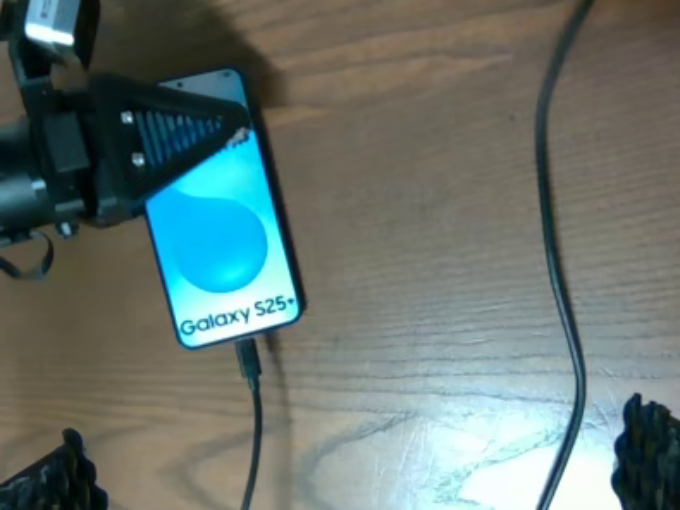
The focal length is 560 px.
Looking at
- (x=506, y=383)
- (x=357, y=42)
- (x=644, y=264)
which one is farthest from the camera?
(x=357, y=42)

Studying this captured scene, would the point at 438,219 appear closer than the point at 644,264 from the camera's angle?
No

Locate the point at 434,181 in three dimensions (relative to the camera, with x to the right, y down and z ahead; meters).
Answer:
(0.051, -0.039, 0.300)

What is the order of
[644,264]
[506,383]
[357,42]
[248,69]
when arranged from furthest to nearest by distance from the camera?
1. [248,69]
2. [357,42]
3. [506,383]
4. [644,264]

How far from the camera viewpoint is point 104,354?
40.7 cm

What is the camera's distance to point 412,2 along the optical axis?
30.0 cm

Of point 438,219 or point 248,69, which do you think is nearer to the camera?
point 438,219

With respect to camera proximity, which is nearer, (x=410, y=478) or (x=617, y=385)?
(x=617, y=385)

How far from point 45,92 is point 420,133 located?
18.4 centimetres

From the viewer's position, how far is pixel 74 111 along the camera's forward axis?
0.27 metres

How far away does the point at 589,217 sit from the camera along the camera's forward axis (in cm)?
27.0

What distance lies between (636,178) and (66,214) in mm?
275

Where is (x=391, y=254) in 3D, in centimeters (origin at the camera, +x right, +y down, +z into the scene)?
(2.9, 0.0, 31.2)

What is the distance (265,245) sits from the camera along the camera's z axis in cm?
33.0

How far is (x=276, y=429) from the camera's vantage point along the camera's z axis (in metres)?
0.35

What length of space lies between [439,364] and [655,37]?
0.618 ft

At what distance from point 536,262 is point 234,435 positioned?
21.9 cm

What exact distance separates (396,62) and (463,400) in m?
0.19

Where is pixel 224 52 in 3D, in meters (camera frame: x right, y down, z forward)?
(-0.071, -0.125, 0.349)

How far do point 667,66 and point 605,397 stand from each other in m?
0.16

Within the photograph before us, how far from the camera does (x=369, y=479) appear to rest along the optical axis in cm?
32.6

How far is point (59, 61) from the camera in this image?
0.30 meters

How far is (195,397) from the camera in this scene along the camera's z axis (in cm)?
37.5
